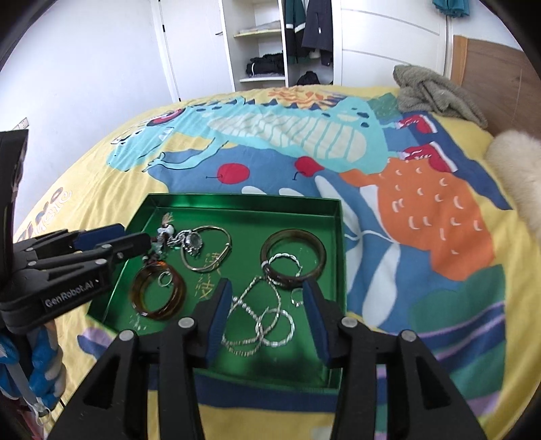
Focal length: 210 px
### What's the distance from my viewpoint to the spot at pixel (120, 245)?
Approximately 0.131 m.

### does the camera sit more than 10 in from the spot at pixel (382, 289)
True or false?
False.

